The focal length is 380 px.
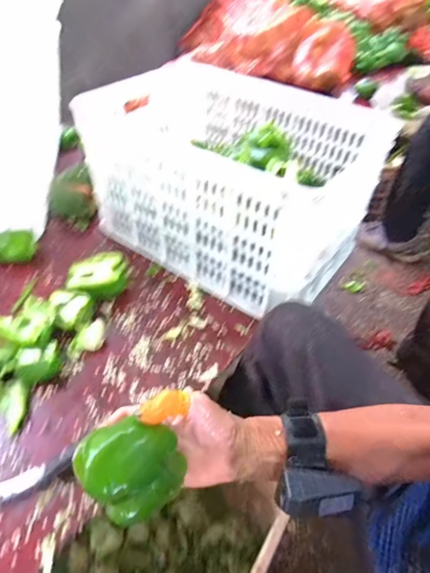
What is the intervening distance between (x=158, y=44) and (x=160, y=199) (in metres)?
1.225

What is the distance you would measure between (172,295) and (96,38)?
1.203m

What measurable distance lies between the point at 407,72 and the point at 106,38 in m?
1.110

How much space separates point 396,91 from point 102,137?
1.206 m

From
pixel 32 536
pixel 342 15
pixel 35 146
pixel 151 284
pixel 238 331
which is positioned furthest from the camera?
pixel 342 15

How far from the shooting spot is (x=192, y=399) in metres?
0.338

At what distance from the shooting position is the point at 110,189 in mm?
754

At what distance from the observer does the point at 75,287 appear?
699mm

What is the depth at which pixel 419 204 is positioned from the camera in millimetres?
1384

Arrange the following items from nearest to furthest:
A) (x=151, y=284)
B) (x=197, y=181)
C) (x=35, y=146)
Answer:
(x=197, y=181) → (x=151, y=284) → (x=35, y=146)

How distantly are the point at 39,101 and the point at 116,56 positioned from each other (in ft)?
2.143

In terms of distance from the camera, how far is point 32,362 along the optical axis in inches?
22.99

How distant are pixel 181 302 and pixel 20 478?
0.374m

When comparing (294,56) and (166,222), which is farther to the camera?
(294,56)

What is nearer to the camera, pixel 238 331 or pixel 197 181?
pixel 197 181

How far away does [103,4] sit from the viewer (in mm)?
1347

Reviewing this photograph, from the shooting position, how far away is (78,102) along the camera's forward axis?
69.0 centimetres

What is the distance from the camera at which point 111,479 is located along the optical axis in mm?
287

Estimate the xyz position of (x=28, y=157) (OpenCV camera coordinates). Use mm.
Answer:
(-500, -345, 1008)

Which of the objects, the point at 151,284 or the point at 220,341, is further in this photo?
the point at 151,284

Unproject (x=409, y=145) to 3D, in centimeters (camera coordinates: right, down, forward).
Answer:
(63.8, -46.3, 123.2)

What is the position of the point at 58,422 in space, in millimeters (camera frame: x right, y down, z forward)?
(-233, 203, 559)

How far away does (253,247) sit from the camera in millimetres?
609
